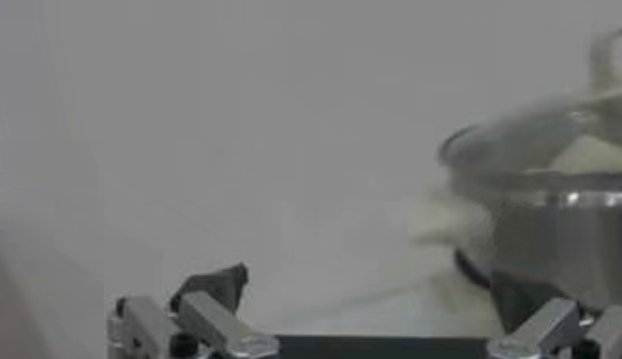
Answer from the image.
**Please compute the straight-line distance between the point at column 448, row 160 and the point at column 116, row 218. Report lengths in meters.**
roughly 0.469 m

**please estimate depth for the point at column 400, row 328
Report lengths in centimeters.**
roughly 66.2 cm

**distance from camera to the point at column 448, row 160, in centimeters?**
roughly 39.1 cm

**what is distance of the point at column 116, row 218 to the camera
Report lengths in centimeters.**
roughly 73.3 cm

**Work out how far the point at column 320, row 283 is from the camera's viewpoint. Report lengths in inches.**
roughly 29.5 in

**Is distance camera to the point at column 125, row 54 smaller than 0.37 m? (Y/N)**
N

